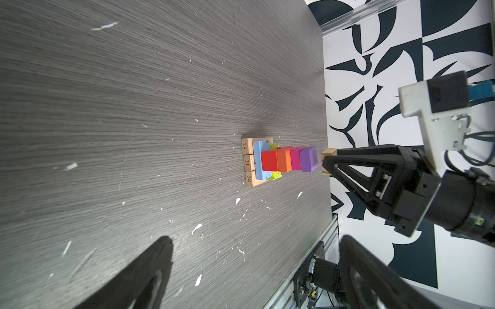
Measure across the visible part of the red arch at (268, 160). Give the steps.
Real span ≈ 3.0 cm
Edge pixels: (268, 151), (270, 171)
Span in the image = √((270 - 268)² + (171 - 151)²) = 20 px
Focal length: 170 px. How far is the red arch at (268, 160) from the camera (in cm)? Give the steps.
Depth = focal length · real span / span in the image = 170 · 3.0 / 20 = 25.5 cm
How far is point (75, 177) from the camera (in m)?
0.135
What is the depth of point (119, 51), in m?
0.161
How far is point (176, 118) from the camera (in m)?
0.202
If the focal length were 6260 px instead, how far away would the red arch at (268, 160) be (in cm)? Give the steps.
Depth = focal length · real span / span in the image = 6260 · 3.0 / 20 = 939.0 cm
